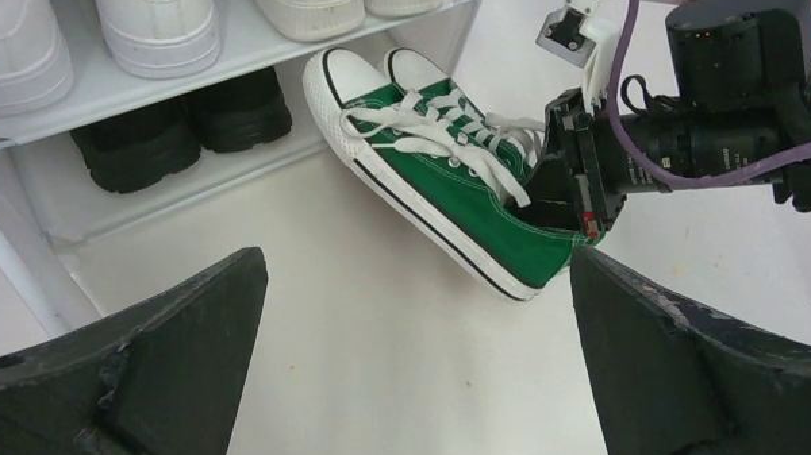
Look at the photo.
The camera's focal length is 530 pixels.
Query: Suppose a hand passes sideways just in front of the lens, blocking the black sneaker at (239, 115) later than the green sneaker at (444, 180). From which side, right or left, did it enter?
Result: right
Query: Is the gripper's horizontal pixel coordinate smaller or larger than the black sneaker at (239, 115)'s, when x is measured from the right edge of the camera image?
Result: smaller
Query: Between the plain black shoe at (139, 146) and the green sneaker at (444, 180), which has the larger pixel column number, counting from the image's left edge: the green sneaker at (444, 180) or the plain black shoe?
Result: the green sneaker
